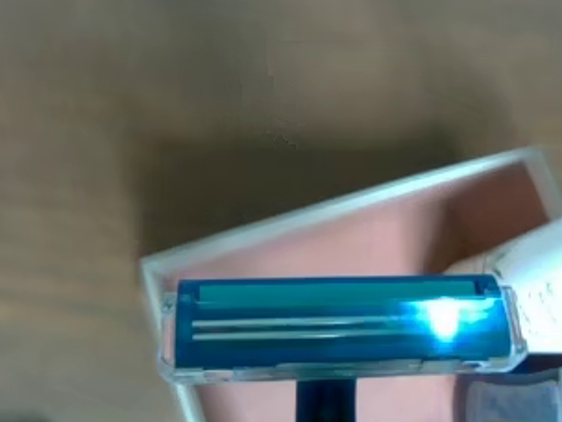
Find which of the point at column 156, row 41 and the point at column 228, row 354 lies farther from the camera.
The point at column 156, row 41
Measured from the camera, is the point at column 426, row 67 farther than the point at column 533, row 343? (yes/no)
Yes
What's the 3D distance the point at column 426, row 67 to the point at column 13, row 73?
Approximately 0.243 meters
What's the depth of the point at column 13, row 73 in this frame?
Approximately 0.324 meters
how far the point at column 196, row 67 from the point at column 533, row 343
Approximately 0.231 meters
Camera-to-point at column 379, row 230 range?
Approximately 0.349 meters
